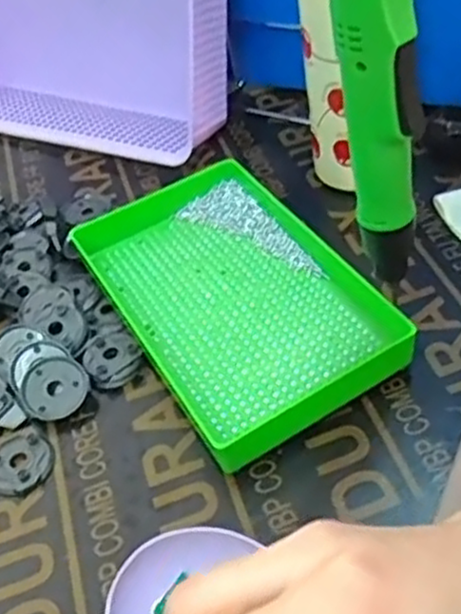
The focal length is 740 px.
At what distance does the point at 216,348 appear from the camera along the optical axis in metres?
0.513

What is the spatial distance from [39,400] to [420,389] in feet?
0.823

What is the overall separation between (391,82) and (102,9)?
458mm

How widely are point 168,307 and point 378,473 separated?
196 mm

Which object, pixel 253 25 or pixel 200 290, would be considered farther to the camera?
pixel 253 25

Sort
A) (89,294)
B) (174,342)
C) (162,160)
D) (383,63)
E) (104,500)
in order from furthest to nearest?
1. (162,160)
2. (89,294)
3. (174,342)
4. (104,500)
5. (383,63)

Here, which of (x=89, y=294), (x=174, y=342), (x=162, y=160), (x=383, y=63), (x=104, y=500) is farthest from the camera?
(x=162, y=160)

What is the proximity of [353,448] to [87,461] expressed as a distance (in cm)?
16.7

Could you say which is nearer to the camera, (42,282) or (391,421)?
(391,421)

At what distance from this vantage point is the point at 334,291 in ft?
1.727

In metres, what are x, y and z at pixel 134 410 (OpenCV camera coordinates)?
(-0.063, 0.069, 0.505)

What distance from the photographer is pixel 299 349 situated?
1.641 ft

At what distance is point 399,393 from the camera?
477 mm

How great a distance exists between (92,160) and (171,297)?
0.220m

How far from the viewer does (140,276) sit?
1.877 ft

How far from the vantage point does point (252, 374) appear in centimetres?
49.4

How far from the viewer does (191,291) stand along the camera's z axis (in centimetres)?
55.3

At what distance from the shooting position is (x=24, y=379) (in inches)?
20.21

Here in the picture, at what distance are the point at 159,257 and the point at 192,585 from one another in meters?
0.375

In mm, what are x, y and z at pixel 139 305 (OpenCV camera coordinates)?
(-66, -1, 551)

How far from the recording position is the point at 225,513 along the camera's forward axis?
441 mm

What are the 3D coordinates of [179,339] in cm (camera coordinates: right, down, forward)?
(-3.5, 2.3, 52.3)

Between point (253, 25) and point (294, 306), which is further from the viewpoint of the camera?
point (253, 25)
